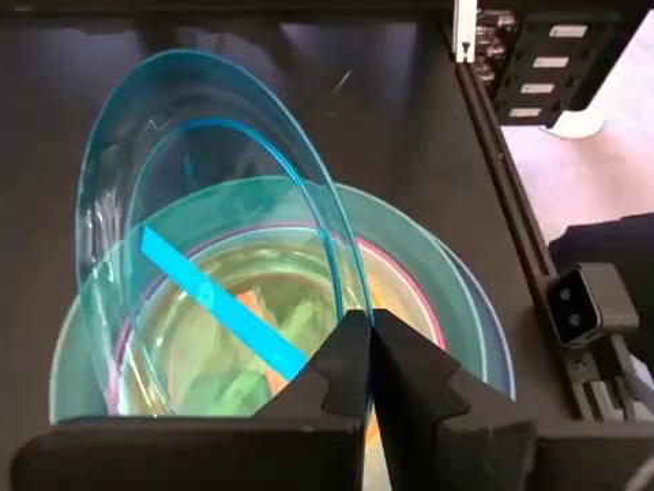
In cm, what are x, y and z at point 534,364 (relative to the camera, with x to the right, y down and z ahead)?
(14.6, 8.4, 30.7)

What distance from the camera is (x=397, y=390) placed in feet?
0.25

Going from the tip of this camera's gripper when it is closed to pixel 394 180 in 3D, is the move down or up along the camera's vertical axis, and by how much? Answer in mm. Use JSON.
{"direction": "up", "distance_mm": 79}

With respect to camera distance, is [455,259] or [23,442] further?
[455,259]

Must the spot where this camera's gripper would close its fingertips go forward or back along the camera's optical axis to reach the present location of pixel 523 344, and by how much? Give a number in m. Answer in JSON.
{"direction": "forward", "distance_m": 0.206}

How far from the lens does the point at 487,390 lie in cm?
6.5

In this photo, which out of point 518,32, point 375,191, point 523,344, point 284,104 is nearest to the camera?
point 523,344

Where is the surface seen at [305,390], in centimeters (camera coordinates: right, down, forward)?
(-0.3, 2.1, 6.4)

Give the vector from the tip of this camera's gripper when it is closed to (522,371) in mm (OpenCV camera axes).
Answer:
(126, 67, 194)

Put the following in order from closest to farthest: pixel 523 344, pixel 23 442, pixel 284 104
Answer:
1. pixel 23 442
2. pixel 523 344
3. pixel 284 104

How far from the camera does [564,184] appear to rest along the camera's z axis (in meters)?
1.77

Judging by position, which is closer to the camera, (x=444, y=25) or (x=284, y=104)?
(x=284, y=104)

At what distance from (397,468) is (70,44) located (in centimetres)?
59.3

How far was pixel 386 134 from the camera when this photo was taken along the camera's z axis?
0.43 m

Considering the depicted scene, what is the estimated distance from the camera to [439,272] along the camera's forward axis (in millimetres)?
308

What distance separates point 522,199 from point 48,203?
0.41m

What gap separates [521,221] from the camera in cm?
37.7

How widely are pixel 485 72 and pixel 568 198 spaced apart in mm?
1295

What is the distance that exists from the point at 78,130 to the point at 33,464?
1.533 ft

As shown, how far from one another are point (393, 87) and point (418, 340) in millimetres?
436

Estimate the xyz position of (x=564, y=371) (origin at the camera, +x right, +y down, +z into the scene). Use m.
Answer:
(0.164, 0.087, 0.301)

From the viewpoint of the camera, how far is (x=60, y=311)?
12.53 inches

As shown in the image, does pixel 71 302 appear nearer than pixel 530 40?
Yes

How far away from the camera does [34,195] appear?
37.9 cm

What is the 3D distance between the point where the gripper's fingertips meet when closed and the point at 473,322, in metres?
0.20

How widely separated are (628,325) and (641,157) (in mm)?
2031

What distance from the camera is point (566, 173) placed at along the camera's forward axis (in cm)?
180.3
